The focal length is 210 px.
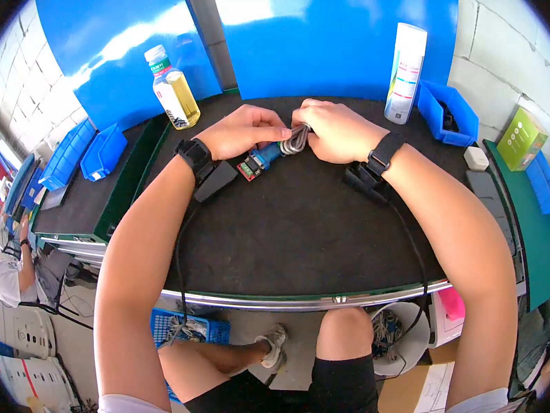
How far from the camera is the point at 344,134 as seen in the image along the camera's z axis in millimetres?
250

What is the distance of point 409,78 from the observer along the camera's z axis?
0.838 feet

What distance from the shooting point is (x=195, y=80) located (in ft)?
1.388

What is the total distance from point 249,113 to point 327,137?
0.127 meters

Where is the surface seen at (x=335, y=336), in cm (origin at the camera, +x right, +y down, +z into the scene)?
(14.2, 30.5, 41.3)

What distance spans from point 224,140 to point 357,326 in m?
0.465

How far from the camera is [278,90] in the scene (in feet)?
1.354

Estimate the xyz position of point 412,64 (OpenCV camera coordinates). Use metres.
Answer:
(0.225, -0.234, 0.232)

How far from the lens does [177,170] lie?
0.255 m

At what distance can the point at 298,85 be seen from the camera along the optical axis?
400mm

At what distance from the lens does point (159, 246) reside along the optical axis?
23.0 centimetres

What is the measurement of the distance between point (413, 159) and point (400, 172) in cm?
2.2

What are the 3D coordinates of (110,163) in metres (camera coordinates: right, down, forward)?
(-0.414, -0.109, 0.404)

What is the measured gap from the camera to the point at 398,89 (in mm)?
284

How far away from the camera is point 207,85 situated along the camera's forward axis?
0.422 m
